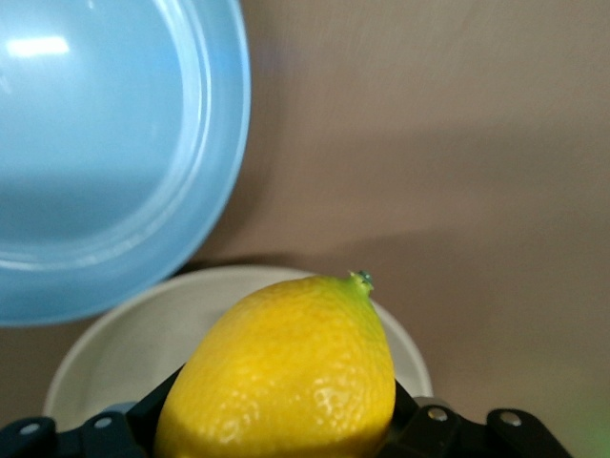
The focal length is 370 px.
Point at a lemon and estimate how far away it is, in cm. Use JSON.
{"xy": [289, 377], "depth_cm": 9.3}
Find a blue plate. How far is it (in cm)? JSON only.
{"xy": [126, 93], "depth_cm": 14.2}
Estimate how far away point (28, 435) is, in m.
0.097
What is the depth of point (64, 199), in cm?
15.2
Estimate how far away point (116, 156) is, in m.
0.149
